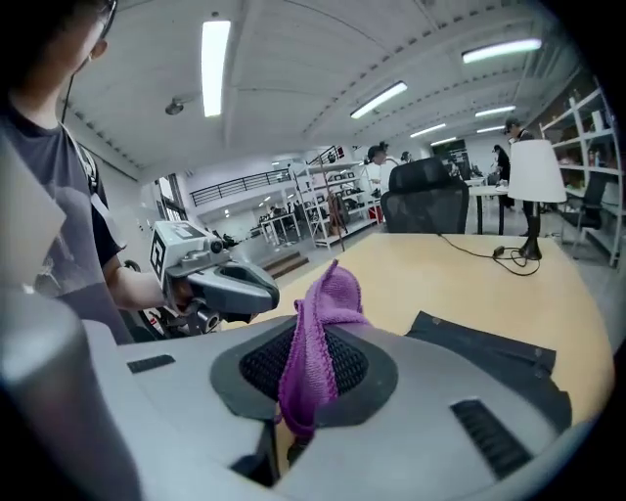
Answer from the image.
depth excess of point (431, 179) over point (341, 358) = 55.7 cm
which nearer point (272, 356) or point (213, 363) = point (213, 363)
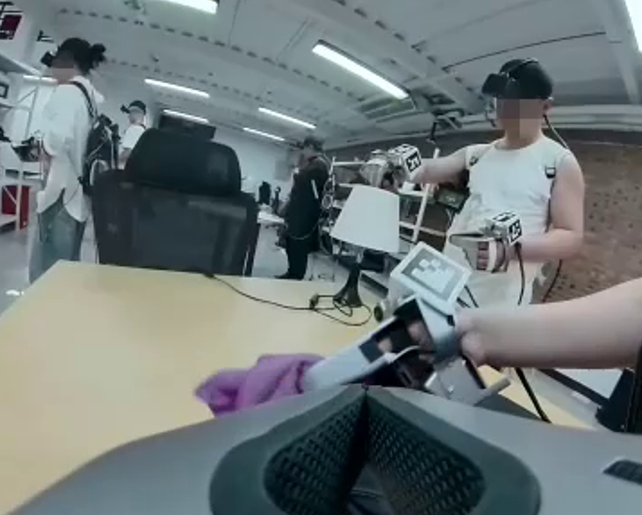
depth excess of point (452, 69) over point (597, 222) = 76.2 cm
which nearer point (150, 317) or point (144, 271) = point (150, 317)
